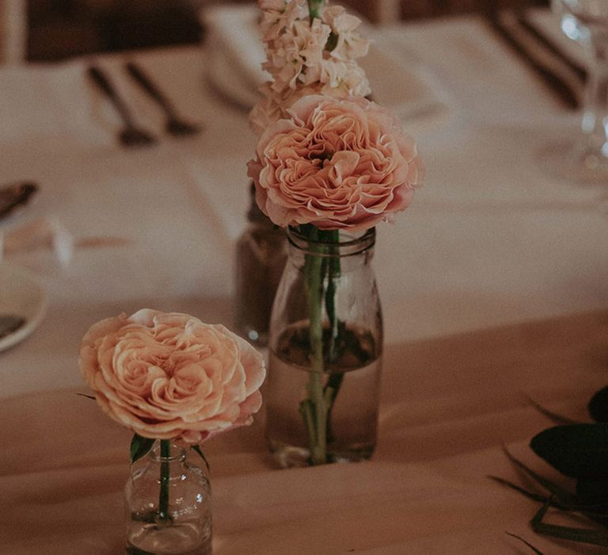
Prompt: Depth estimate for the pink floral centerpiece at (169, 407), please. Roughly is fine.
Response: It's 69 cm away.

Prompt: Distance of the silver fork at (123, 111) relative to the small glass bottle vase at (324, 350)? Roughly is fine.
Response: That's roughly 46 cm.

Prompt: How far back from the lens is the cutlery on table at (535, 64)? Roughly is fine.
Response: It's roughly 132 cm from the lens.

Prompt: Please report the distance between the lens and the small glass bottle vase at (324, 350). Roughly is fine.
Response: It's 83 cm away.

